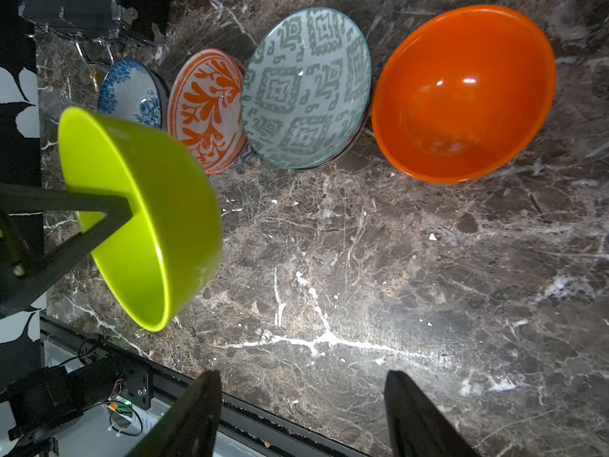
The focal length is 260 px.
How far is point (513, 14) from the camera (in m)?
0.17
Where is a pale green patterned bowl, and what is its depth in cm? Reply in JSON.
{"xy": [306, 84], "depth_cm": 25.7}
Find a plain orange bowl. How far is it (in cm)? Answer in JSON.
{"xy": [464, 96], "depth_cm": 21.5}
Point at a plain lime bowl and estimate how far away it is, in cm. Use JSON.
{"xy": [118, 148], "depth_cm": 12.7}
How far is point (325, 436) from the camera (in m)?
0.31
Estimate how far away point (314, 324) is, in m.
0.30
